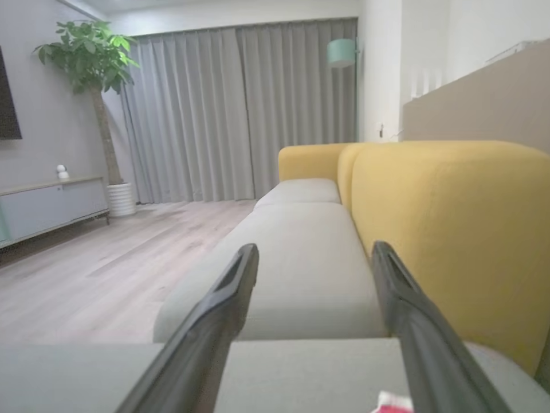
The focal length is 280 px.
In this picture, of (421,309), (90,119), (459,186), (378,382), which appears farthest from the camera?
(90,119)

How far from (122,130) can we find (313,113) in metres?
2.482

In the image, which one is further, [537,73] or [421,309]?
[537,73]

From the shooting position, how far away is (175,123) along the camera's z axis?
3986 mm

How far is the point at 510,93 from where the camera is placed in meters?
0.659

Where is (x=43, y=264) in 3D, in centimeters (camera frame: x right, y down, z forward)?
(-160.2, 40.8, 209.0)

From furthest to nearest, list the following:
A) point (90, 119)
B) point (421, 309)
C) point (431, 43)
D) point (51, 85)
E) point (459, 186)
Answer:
point (90, 119)
point (51, 85)
point (431, 43)
point (459, 186)
point (421, 309)

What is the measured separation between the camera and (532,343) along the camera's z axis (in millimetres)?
484

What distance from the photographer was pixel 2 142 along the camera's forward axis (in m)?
2.522

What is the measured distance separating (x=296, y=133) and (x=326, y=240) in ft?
9.876

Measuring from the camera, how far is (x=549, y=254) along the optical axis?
443 millimetres

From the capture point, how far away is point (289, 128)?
3.800 meters

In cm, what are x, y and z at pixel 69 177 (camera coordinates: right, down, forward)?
(-209.4, -28.8, 314.4)

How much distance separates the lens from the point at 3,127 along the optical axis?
2454 millimetres

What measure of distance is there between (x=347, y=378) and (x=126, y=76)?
369.8 centimetres

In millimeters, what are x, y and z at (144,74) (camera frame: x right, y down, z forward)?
(-1648, -1672, 3916)

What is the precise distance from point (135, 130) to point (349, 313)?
4202 millimetres

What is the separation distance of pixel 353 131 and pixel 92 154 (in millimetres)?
3114

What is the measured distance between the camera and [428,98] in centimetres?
125.3

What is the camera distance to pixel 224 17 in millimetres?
3584

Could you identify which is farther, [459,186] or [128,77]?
[128,77]

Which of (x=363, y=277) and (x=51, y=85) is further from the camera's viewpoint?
(x=51, y=85)

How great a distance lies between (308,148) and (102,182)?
83.01 inches
